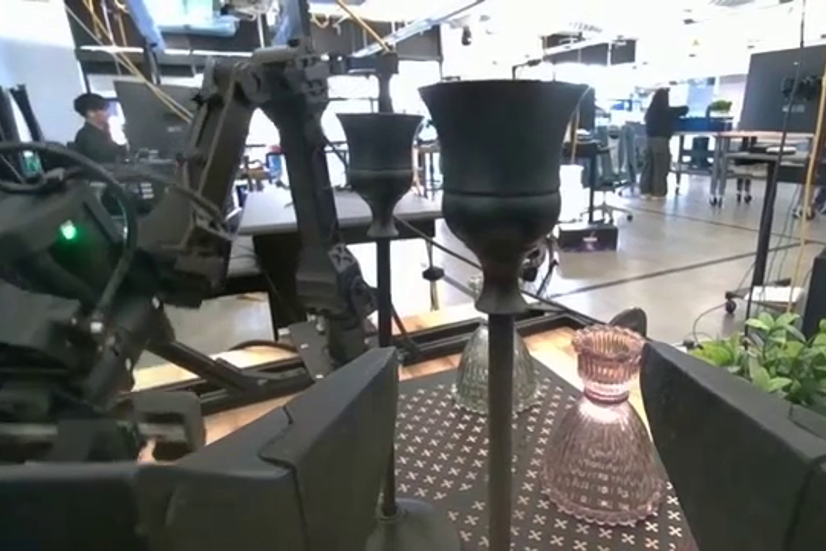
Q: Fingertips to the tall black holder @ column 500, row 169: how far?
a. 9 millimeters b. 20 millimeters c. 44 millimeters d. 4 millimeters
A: c
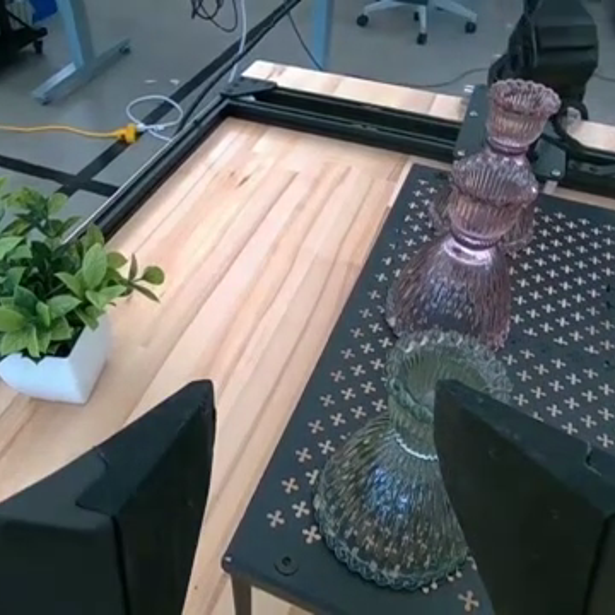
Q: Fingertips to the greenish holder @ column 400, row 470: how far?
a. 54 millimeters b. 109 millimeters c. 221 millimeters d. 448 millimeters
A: b
